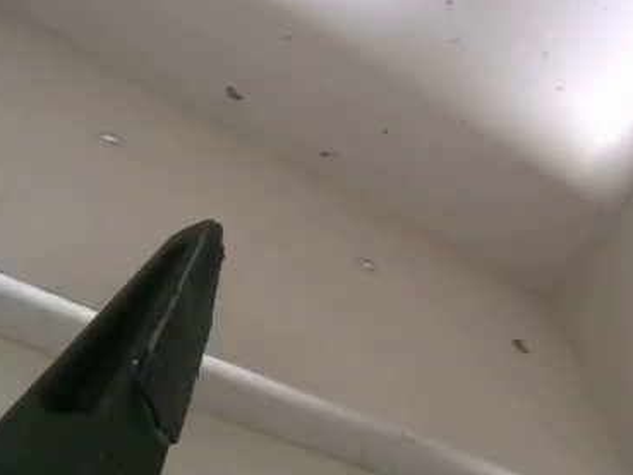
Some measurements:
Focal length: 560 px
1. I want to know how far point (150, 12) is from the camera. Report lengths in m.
0.234 metres.
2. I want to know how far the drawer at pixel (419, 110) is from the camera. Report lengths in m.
0.238 metres.
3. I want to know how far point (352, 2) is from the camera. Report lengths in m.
0.221 metres.
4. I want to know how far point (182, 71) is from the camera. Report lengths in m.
0.242 metres.
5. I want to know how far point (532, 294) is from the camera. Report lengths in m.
0.260 metres.
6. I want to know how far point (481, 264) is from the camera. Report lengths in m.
0.260 metres.
